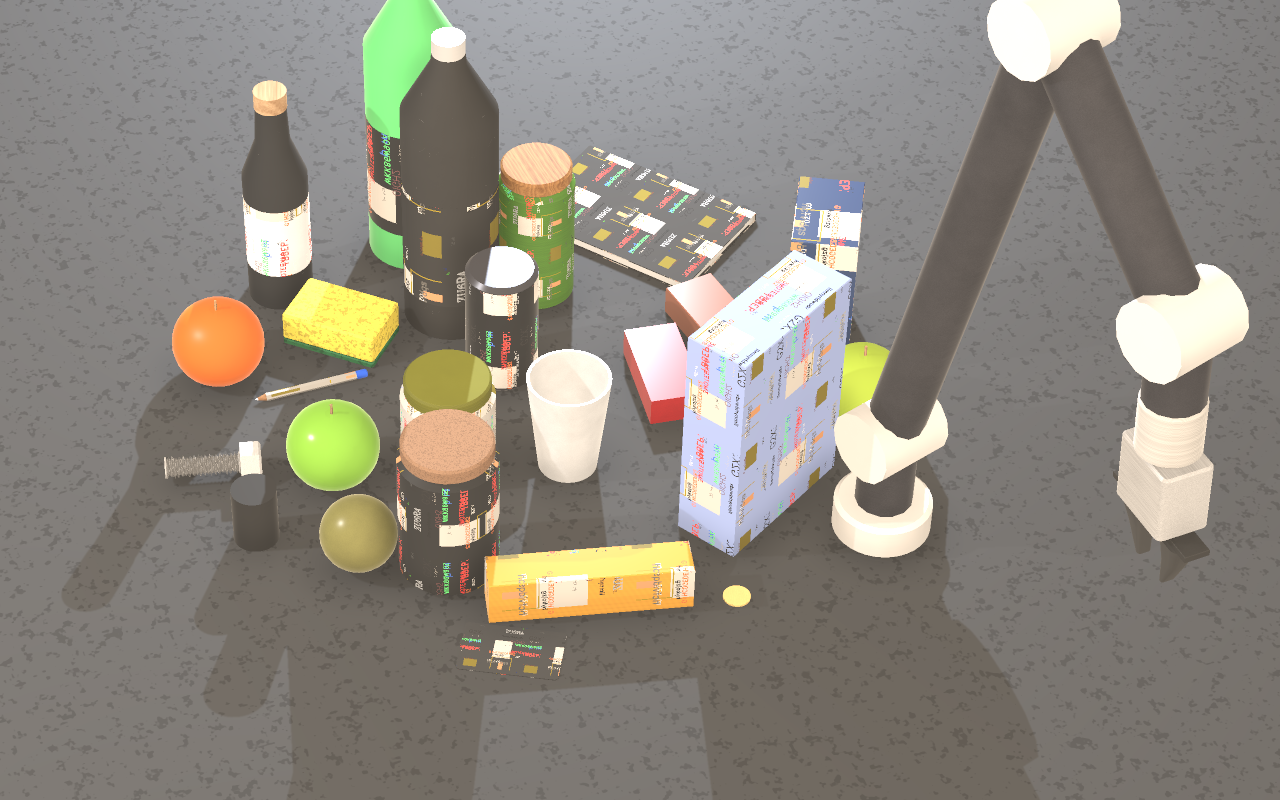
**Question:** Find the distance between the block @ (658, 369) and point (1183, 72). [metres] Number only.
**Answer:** 0.75

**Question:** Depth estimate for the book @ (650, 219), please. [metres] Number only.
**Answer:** 3.09

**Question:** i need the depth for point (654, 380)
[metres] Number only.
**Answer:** 2.89

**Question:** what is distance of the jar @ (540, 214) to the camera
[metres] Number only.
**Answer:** 2.91

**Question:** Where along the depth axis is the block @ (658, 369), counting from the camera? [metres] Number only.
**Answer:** 2.90

